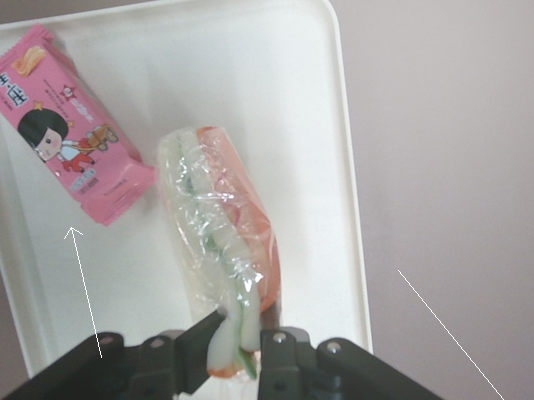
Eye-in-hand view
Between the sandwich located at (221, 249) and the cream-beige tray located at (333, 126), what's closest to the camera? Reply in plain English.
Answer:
Comparing the sandwich located at (221, 249) with the cream-beige tray located at (333, 126), the nearer to the camera is the sandwich.
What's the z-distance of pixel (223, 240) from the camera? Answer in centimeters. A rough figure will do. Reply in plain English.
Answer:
In camera coordinates, pixel (223, 240) has a depth of 14 cm.
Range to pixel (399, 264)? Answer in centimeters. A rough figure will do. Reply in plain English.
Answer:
Pixel (399, 264) appears at a camera distance of 25 cm.
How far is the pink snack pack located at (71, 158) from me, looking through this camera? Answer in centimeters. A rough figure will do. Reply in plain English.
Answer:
The scene depth at the pink snack pack located at (71, 158) is 20 cm.
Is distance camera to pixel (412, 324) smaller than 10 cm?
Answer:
nope
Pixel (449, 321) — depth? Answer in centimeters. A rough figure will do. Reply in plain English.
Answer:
The distance between the lens and pixel (449, 321) is 25 cm.
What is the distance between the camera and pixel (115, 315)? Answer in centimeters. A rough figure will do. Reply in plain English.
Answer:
Relative to the camera, pixel (115, 315) sits at a depth of 25 cm.
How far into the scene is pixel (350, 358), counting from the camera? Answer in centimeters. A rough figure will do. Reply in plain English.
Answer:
Pixel (350, 358) sits 10 cm from the camera.
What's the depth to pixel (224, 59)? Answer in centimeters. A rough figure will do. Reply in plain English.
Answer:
Pixel (224, 59) is at a depth of 23 cm.
